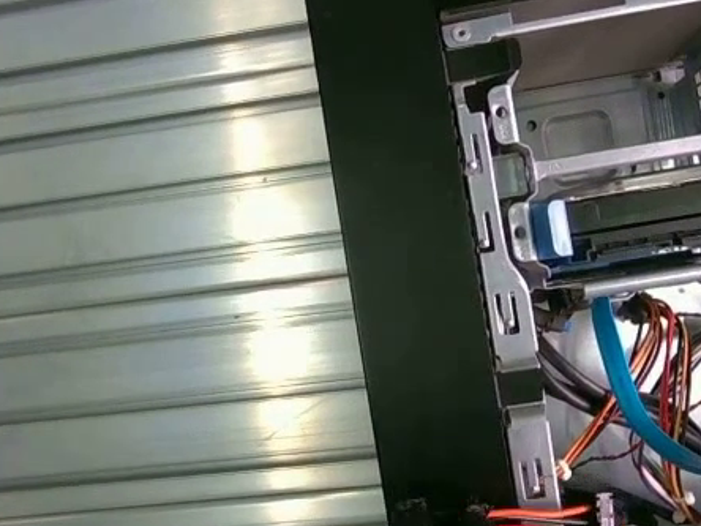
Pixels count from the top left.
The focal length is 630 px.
How far is point (247,411) from where the picture was taken in millimeters? Leave out the unit. Answer: 356
i need the depth for point (332,228)
Answer in millimeters. Leave out the unit. Answer: 352
How far does point (243,346) sit from point (332,228) in millimeters? Leave out the unit. Answer: 84
